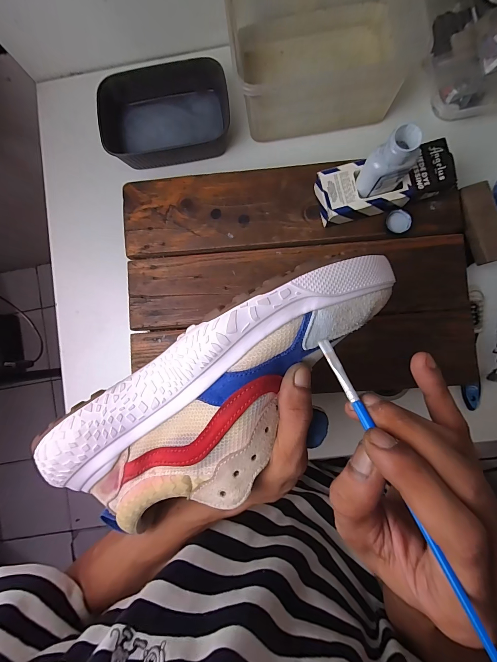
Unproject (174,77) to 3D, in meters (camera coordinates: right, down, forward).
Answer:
(-0.101, -0.345, 0.403)

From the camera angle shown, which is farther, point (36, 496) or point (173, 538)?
point (36, 496)

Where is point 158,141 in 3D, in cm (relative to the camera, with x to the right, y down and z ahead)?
(-12.9, -27.3, 42.6)

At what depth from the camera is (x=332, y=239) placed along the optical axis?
1.198 ft

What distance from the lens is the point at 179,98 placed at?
16.50 inches

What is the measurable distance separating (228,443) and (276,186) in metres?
0.316

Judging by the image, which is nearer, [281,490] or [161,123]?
[281,490]

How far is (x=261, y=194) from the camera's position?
37.2 cm

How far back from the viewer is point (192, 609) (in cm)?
21.3

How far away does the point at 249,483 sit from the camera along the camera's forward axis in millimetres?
190

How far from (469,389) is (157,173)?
585 mm

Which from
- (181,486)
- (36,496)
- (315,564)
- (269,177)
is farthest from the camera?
(36,496)

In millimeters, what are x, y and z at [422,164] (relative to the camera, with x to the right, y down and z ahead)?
(190, -183, 324)

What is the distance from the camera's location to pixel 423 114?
0.398 m

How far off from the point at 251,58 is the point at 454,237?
364 millimetres

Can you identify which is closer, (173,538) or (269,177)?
(173,538)

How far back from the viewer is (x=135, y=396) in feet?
0.683

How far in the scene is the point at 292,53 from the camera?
1.335 feet

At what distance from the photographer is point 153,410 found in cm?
20.7

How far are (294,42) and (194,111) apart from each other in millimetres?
166

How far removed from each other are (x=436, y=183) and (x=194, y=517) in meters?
0.411

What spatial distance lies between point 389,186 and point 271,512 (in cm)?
36.7

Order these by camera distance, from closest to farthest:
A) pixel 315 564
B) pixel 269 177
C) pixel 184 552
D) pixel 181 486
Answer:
pixel 181 486 → pixel 184 552 → pixel 315 564 → pixel 269 177
